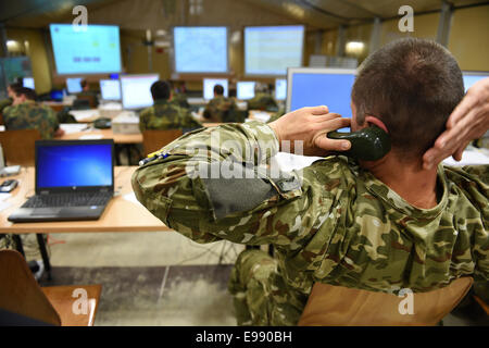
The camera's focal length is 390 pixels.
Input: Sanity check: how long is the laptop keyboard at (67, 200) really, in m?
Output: 0.33 metres.
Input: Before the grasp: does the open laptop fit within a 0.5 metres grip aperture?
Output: Yes.
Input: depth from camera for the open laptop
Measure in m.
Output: 1.47 metres.
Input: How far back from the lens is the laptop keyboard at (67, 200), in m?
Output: 1.42 metres.
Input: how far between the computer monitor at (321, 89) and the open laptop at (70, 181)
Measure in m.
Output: 1.04 metres.
